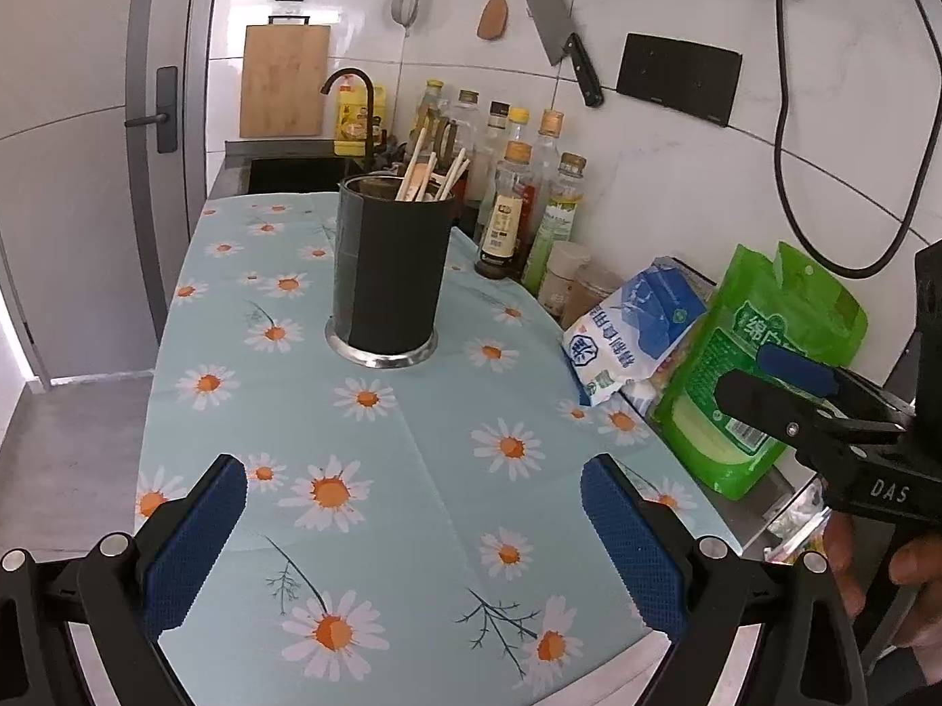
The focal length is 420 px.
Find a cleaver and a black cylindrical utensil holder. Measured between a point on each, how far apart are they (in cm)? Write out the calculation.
Cleaver: at (561, 43), depth ≈ 48.3 cm
Black cylindrical utensil holder: at (390, 267), depth ≈ 35.7 cm
Offset across the image ≈ 45.3 cm
Depth offset = 48.3 − 35.7 = 12.6 cm
Total distance = √(offset across the image² + depth offset²) = √(45.3² + 12.6²) = 47.0 cm
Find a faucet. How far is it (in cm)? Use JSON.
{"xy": [370, 112], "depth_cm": 105.3}
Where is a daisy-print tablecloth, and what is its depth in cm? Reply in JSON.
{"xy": [415, 472], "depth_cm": 31.3}
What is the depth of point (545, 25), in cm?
50.4
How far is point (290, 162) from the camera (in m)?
1.122
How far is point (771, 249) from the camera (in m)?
0.288
